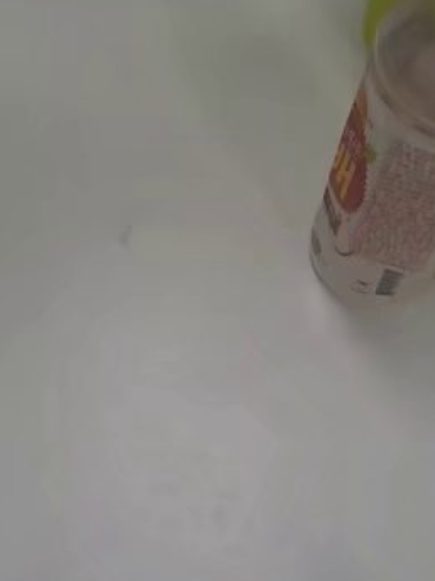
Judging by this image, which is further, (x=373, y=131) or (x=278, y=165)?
(x=278, y=165)

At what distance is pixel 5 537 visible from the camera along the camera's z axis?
10.71 inches

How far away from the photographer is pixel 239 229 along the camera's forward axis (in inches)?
13.92

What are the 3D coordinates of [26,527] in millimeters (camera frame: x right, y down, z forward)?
(-77, 95, 275)

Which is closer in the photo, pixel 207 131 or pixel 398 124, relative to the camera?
pixel 398 124

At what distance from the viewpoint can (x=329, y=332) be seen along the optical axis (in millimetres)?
333

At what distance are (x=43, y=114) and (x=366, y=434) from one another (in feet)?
0.79

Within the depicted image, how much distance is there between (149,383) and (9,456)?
67 millimetres

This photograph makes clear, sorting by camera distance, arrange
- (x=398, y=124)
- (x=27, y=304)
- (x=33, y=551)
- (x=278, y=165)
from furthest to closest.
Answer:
(x=278, y=165)
(x=27, y=304)
(x=33, y=551)
(x=398, y=124)

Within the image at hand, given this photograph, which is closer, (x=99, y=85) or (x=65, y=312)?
(x=65, y=312)

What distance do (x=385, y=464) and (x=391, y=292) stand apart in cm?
7.9

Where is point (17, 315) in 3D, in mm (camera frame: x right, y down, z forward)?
(-94, 11, 314)

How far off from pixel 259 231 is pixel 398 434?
122mm

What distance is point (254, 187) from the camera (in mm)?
365

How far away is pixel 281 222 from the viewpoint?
0.36 meters

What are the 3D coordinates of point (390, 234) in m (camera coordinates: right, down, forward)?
(0.072, -0.024, 0.280)

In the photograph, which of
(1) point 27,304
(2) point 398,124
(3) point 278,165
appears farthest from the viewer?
(3) point 278,165

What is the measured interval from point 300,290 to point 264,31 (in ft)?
0.59

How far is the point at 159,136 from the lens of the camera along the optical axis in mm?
374

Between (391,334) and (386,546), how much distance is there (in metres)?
0.10

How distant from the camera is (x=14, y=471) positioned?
0.28m

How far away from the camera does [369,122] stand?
24.2 cm

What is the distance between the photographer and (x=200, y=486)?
0.29 m
